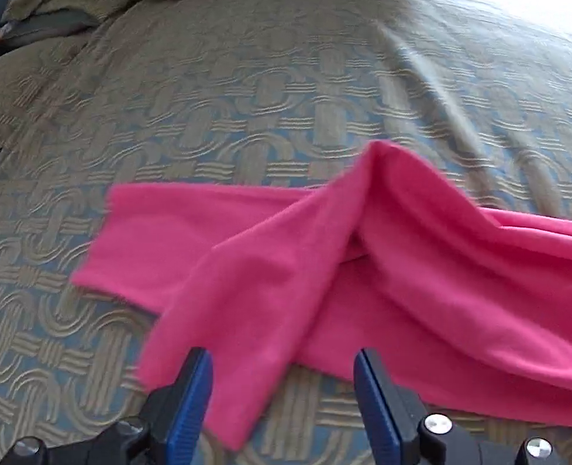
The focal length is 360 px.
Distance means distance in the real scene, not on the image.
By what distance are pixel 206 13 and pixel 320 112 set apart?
1.226 feet

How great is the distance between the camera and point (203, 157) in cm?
31.0

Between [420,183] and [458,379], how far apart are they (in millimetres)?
116

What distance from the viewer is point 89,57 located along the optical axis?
49.8cm

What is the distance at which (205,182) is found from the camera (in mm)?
292

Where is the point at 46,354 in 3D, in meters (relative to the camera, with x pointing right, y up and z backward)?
(-0.184, -0.089, -0.220)

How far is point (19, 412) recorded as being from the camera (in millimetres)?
192

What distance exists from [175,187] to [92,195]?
101 millimetres

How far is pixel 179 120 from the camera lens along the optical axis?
0.349 m

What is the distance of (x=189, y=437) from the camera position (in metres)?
0.082

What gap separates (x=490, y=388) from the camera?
0.165 m

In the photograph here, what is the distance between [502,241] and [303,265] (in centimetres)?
12.5

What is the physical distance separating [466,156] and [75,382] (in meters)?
0.347

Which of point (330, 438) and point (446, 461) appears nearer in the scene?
point (446, 461)

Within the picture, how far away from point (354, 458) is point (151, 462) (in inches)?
5.26

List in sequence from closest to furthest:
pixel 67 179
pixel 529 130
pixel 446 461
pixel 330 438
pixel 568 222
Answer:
1. pixel 446 461
2. pixel 330 438
3. pixel 568 222
4. pixel 529 130
5. pixel 67 179

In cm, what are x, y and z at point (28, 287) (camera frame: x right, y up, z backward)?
(-23.0, -4.3, -26.0)

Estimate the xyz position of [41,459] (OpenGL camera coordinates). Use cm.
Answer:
(-5.6, -5.0, -5.5)

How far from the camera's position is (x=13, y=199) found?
335mm

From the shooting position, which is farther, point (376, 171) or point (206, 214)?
point (206, 214)

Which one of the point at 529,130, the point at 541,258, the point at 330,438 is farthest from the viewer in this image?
the point at 529,130

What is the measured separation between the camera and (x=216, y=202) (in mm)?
268
